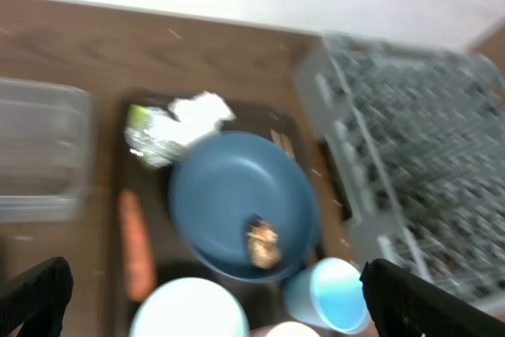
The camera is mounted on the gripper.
As the camera sees it, are both 'the gripper isn't left of the light blue cup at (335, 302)' and 'the light blue cup isn't right of the gripper' true?

no

If you cut the picture in two and binned the half with the light blue cup, which half, right or left, did you bin?

right

